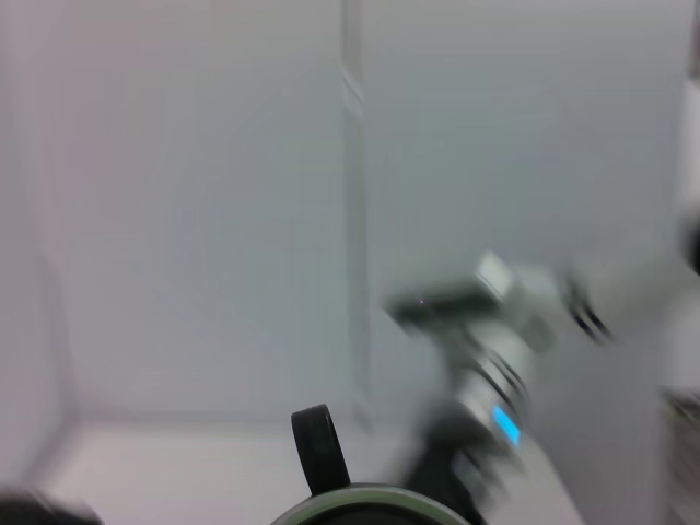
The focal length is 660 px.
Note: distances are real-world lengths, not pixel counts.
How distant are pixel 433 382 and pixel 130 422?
1.374 ft

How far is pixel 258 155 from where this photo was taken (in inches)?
32.79

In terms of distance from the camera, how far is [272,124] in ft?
2.704

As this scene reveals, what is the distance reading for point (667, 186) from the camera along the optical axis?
0.828 meters

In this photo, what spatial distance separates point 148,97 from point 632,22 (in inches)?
22.76

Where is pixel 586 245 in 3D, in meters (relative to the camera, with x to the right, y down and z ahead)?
(0.307, -0.027, 0.847)

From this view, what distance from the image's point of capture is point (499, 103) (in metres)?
0.807

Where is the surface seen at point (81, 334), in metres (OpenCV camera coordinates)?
(-0.347, 0.089, 0.889)

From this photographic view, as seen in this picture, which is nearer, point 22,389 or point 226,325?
point 22,389

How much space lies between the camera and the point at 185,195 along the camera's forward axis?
84.5 cm

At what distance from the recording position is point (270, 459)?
85.4cm

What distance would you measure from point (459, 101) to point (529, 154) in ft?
0.357

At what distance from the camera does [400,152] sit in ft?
2.719

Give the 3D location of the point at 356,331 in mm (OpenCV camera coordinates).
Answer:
(17, 87, 889)

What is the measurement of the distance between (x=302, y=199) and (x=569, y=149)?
0.334m

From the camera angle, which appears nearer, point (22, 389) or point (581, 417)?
point (22, 389)

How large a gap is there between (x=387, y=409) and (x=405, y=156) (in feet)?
1.128

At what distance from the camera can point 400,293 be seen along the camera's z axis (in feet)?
2.876

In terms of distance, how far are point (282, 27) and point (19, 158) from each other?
33.4cm

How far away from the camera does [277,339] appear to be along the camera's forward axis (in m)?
0.891
